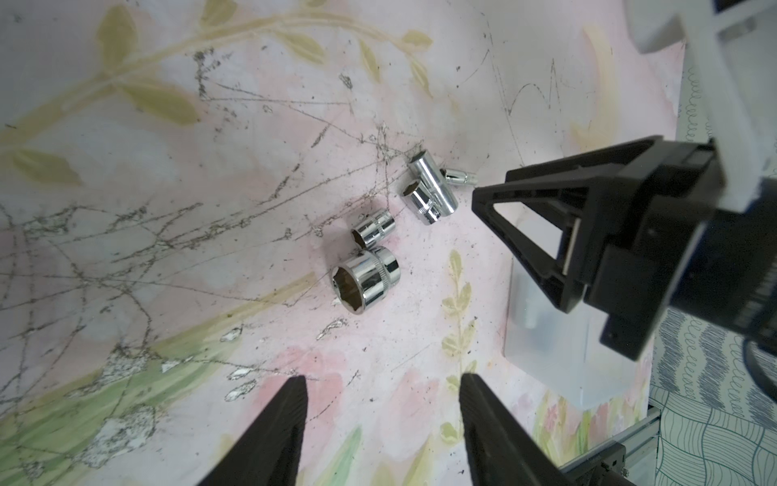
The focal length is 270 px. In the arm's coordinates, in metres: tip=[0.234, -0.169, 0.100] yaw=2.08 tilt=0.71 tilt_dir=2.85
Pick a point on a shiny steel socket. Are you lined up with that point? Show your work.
Shiny steel socket: pixel (365, 276)
Where the gripper would land if it went straight down: (309, 325)
Error right in the picture ≈ 0.022 m
Error up in the picture ≈ 0.030 m
Picture right, in the arm's axes = (cos(yaw), sin(yaw)) = (cos(2.08), sin(2.08)) = (-0.487, 0.873)
Picture up, in the arm's axes = (-sin(yaw), cos(yaw)) = (-0.873, -0.487)
Move = error right · picture right + error up · picture up = 0.022 · (-0.487, 0.873) + 0.030 · (-0.873, -0.487) = (-0.037, 0.005) m
New position = tip + move = (0.234, -0.169) + (-0.037, 0.005) = (0.197, -0.164) m
Length of the move = √((-0.037)² + 0.005²) = 0.037 m
Lined up (within 0.02 m)? 0.037 ≥ 0.02, so no
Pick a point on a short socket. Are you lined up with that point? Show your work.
Short socket: pixel (378, 225)
Where the gripper would land if it went straight down: (309, 325)
Error right in the picture ≈ 0.038 m
Error up in the picture ≈ 0.058 m
Picture right, in the arm's axes = (cos(yaw), sin(yaw)) = (cos(2.08), sin(2.08)) = (-0.487, 0.873)
Picture up, in the arm's axes = (-sin(yaw), cos(yaw)) = (-0.873, -0.487)
Move = error right · picture right + error up · picture up = 0.038 · (-0.487, 0.873) + 0.058 · (-0.873, -0.487) = (-0.069, 0.005) m
New position = tip + move = (0.234, -0.169) + (-0.069, 0.005) = (0.165, -0.164) m
Length of the move = √((-0.069)² + 0.005²) = 0.069 m
Lined up (within 0.02 m)? 0.069 ≥ 0.02, so no
